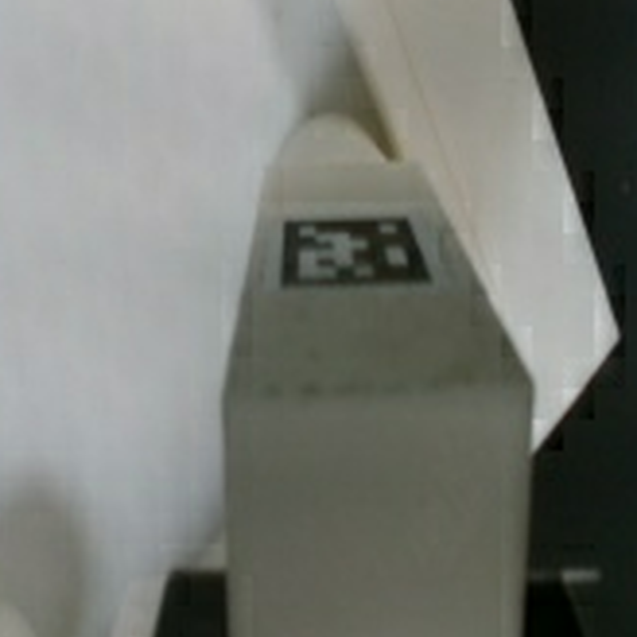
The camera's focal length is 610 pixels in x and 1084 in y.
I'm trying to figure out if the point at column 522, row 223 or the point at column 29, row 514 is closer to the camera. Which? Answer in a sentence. Of the two, the point at column 522, row 223 and the point at column 29, row 514, the one nearest the camera is the point at column 522, row 223.
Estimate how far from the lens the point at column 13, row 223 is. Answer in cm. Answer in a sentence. The depth at the point at column 13, row 223 is 15cm.
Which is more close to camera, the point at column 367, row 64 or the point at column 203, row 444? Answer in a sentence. Of the point at column 367, row 64 and the point at column 203, row 444, the camera is closer to the point at column 367, row 64.
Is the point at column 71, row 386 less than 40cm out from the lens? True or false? true
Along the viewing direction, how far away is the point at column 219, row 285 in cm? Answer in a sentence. The picture puts the point at column 219, row 285 at a depth of 16cm.
